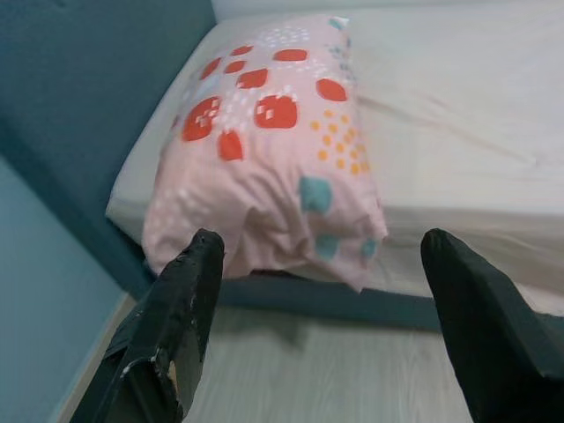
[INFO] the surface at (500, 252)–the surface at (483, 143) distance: 7.6 inches
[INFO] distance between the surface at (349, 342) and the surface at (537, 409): 33.5 inches
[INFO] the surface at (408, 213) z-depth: 22.2 inches
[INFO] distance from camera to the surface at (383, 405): 29.8 inches
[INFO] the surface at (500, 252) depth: 22.5 inches
